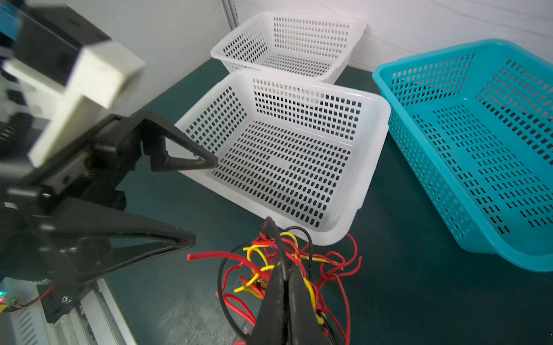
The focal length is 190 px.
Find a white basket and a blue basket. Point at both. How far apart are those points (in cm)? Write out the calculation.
White basket: pixel (304, 44), depth ≈ 61.9 cm
Blue basket: pixel (469, 96), depth ≈ 43.6 cm
Gap in the image plane ≈ 41.3 cm
Depth gap = 61.9 − 43.6 = 18.3 cm
Distance = √(gap in the image plane² + depth gap²) = √(41.3² + 18.3²) = 45.2 cm
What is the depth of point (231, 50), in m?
0.549
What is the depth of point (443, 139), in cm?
40.2
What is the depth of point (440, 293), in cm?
26.9
